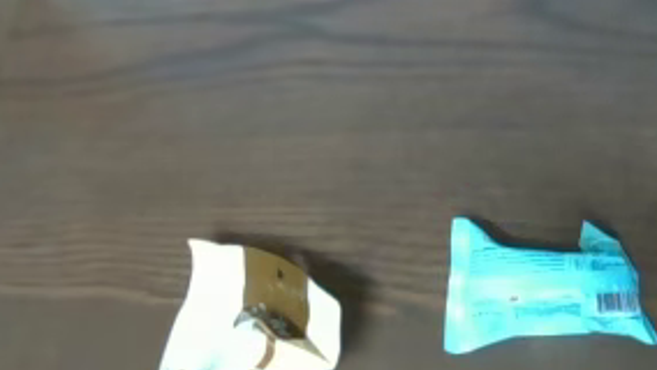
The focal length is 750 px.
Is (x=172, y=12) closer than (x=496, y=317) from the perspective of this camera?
No

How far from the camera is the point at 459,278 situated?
0.462m

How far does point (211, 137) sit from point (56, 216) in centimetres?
15.3

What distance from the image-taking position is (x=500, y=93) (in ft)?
1.811

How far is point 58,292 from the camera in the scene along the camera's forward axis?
61.3 cm

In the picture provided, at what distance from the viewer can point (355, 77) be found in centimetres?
60.8

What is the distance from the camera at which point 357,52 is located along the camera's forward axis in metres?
0.620

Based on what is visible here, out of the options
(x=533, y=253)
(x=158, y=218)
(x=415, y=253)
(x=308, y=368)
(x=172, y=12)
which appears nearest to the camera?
(x=533, y=253)

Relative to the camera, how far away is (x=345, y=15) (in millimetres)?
644

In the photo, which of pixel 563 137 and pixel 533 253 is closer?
pixel 533 253

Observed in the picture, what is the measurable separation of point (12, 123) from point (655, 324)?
0.592 meters

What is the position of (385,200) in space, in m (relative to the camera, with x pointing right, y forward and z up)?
(0.041, 0.544, -0.012)

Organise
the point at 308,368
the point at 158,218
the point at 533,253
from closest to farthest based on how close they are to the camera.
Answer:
1. the point at 533,253
2. the point at 308,368
3. the point at 158,218

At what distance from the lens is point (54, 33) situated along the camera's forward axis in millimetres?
774

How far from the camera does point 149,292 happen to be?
1.904ft

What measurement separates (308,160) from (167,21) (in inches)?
9.05

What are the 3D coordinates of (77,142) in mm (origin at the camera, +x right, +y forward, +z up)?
(-223, 688, 37)

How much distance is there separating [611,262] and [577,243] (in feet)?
0.179

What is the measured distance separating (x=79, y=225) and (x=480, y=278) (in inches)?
14.00

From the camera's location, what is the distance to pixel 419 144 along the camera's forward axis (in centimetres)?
55.6

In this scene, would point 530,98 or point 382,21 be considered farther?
point 382,21

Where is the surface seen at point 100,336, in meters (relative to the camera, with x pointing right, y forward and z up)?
(-0.175, 0.577, -0.117)

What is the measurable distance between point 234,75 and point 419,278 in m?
0.260
